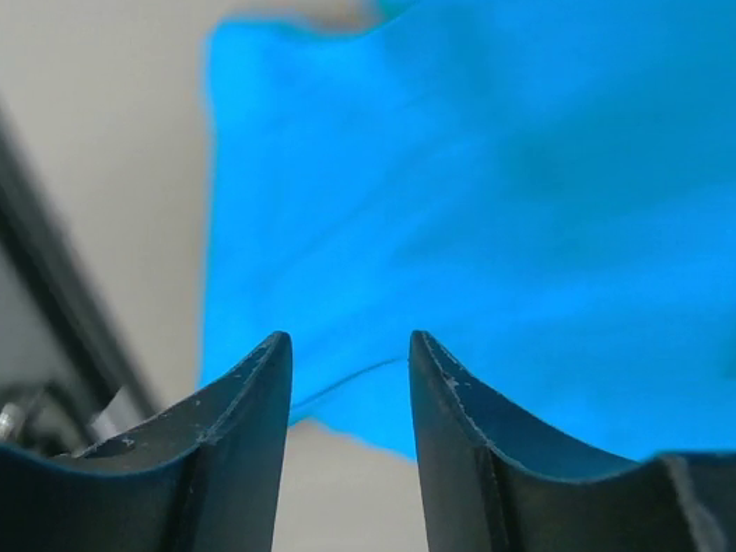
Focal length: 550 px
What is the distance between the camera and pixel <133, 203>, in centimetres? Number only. 21.3
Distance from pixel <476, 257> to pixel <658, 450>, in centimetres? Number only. 10.6
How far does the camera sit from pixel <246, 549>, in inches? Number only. 3.5
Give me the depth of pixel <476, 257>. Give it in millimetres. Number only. 186
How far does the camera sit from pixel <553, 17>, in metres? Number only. 0.147
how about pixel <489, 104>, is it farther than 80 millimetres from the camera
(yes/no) Yes
